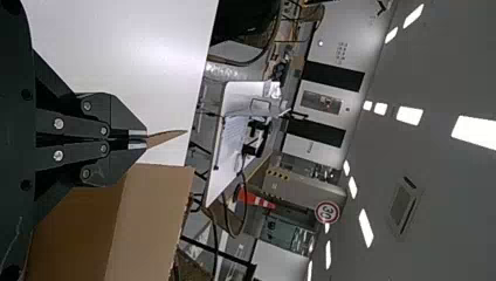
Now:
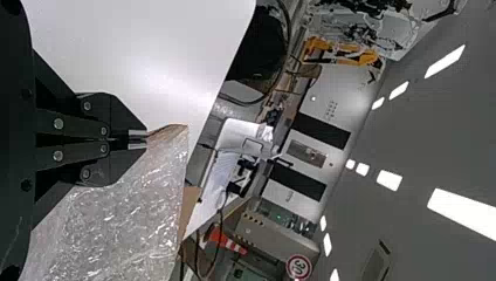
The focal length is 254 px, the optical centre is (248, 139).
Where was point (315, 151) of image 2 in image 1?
[330, 98]
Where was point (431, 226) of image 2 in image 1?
[456, 155]
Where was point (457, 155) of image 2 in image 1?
[483, 76]
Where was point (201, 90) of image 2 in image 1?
[186, 60]
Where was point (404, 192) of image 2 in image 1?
[425, 125]
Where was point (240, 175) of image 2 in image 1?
[252, 136]
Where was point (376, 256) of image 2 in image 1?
[402, 192]
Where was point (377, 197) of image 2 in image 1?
[397, 134]
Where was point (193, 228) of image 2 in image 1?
[216, 194]
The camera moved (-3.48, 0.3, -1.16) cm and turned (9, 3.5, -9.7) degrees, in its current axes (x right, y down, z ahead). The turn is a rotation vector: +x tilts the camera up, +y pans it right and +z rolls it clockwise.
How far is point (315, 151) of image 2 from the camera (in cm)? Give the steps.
Same point in image 1: (330, 98)
Lens distortion: small
Without the rotation = (330, 98) rotated by (-9, -3.5, 9.7) degrees = (315, 151)
Parallax in x = 315 - 315 = 0 px, too small to triangulate
Depth by eye: about 987.4 cm
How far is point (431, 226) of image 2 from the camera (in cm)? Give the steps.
Same point in image 1: (456, 155)
Lens distortion: small
Without the rotation = (456, 155) rotated by (-9, -3.5, 9.7) degrees = (429, 227)
Parallax in x = 429 - 431 = -2 px, too small to triangulate
Depth by eye: about 294.5 cm
